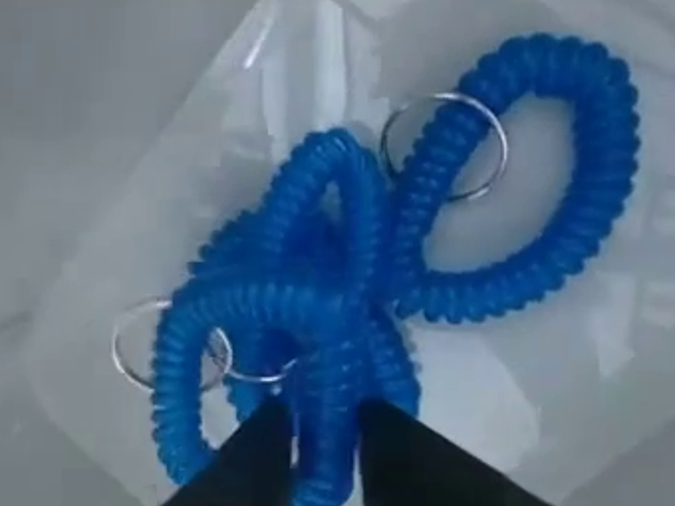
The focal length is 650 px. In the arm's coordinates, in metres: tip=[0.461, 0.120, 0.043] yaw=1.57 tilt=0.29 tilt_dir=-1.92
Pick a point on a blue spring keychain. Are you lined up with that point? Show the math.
Blue spring keychain: at (302, 278)
Spot straight below the gripper: (316, 419)
Gap right in the image ≈ -0.005 m
Gap up in the image ≈ 0.023 m
Image right, in the arm's axes = (cos(yaw), sin(yaw)) = (cos(1.57), sin(1.57)) = (0.001, 1.000)
Image up, in the arm's axes = (-sin(yaw), cos(yaw)) = (-1.000, 0.001)
Move = gap right × image right + gap up × image up = -0.005 × (0.001, 1.000) + 0.023 × (-1.000, 0.001) = (-0.023, -0.005) m
Target = tip + move = (0.461, 0.120) + (-0.023, -0.005) = (0.438, 0.115) m
Length of the move = √((-0.023)² + (-0.005)²) = 0.024 m
Lined up (within 0.02 m)? 0.024 ≥ 0.02, so no
